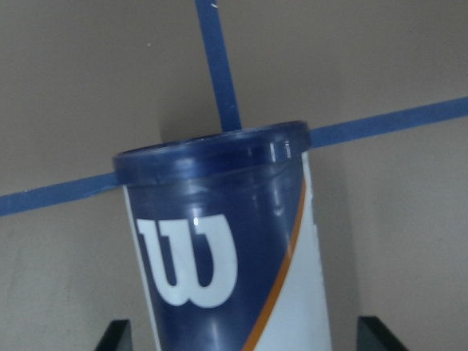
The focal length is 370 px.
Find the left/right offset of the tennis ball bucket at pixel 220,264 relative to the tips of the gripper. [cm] left: 0.9 centimetres
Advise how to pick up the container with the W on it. Grip it evenly on opposite sides and lift gently, without squeezing hard enough to dent it.
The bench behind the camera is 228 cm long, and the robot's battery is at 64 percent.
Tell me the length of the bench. The bench is 228 cm long.
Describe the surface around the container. It is a plain greyish surface with blue lines running across it.
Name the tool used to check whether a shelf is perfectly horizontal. A spirit level
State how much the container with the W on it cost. I can't tell from the photo what the container cost.
